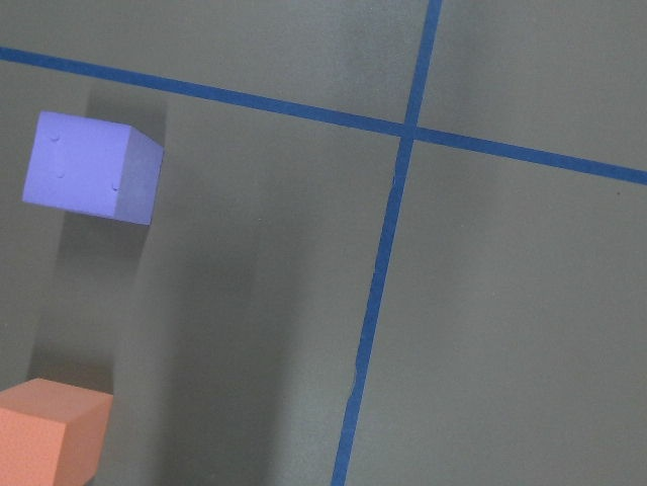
point column 293, row 120 distance to camera:
0.359 m
point column 639, row 278 camera range:
0.348 m
depth reading for point column 122, row 271:
0.355 m
further back: point column 99, row 123 or point column 145, row 332:
point column 145, row 332
Distance (point column 308, row 471, point column 370, row 466):
0.046 m
point column 308, row 471 depth (from camera):
0.346 m
